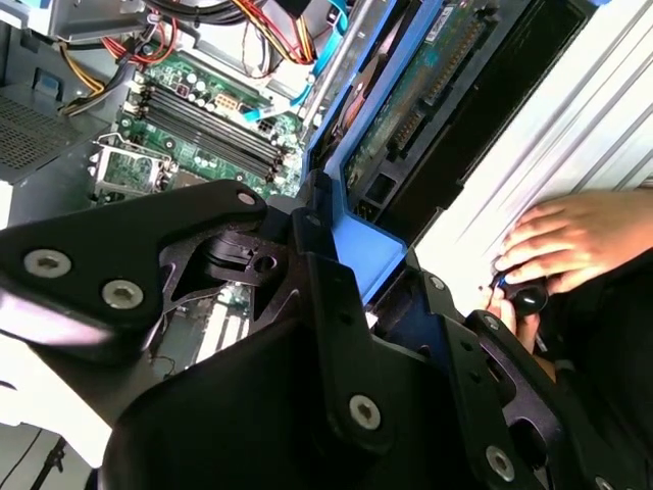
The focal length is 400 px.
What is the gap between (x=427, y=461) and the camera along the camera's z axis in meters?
0.070

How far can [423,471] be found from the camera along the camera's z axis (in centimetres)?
6.8

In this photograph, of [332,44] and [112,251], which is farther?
[332,44]

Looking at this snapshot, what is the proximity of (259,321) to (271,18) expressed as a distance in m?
0.321

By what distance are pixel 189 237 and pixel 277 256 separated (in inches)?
1.21

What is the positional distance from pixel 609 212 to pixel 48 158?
1.728 feet

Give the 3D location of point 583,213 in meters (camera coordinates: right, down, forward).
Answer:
(0.274, -0.031, 0.425)

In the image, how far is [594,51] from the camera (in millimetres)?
375

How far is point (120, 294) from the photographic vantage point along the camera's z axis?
0.068m

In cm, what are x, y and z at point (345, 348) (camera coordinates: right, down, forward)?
(0.4, 2.0, 7.6)

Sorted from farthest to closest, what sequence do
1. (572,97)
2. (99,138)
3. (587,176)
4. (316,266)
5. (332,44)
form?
(587,176), (572,97), (99,138), (332,44), (316,266)

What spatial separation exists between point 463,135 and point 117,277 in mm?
99

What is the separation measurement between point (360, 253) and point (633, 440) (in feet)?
2.143

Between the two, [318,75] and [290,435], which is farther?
[318,75]

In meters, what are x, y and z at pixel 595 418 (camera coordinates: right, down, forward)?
(0.397, 0.257, 0.586)

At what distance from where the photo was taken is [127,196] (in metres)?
0.428

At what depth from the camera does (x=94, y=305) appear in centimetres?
6.4

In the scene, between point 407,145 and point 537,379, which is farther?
point 407,145

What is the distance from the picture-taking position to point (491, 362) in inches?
4.46

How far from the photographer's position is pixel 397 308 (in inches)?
5.09

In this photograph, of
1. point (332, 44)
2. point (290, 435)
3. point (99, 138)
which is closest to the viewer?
point (290, 435)

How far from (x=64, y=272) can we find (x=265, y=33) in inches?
10.95

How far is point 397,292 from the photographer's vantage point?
13.2 cm
